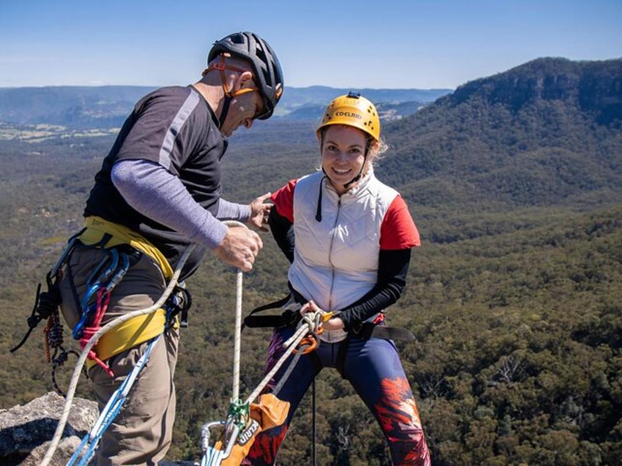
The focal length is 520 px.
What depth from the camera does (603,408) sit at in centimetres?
2194

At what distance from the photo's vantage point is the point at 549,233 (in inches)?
2453

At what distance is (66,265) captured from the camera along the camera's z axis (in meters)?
2.27

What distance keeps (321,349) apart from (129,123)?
1.46 meters

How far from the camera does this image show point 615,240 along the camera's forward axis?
158ft

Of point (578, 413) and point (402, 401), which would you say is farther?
point (578, 413)

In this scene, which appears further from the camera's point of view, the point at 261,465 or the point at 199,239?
the point at 261,465

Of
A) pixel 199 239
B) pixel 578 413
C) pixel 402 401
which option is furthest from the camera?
pixel 578 413

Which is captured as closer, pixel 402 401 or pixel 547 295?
pixel 402 401

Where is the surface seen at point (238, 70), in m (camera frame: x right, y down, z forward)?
(-0.33, -0.75, 2.41)

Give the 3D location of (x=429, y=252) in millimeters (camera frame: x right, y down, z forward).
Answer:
(15254, 2515, 67821)

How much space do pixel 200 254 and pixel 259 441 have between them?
97 cm

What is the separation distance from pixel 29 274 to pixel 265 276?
34.3 m

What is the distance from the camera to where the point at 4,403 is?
27.5m

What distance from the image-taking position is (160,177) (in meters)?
1.92

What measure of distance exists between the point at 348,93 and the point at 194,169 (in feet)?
3.15

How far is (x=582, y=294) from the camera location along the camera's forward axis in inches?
1483

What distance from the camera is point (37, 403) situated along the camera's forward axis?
375 cm

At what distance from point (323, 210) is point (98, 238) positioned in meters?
1.14

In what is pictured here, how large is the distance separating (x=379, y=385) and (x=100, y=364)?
1297mm

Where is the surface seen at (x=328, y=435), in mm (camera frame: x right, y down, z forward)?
(813, 9464, 24486)

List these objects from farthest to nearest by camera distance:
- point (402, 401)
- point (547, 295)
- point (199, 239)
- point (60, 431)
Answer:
point (547, 295), point (402, 401), point (199, 239), point (60, 431)

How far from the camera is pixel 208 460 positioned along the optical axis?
5.84 feet
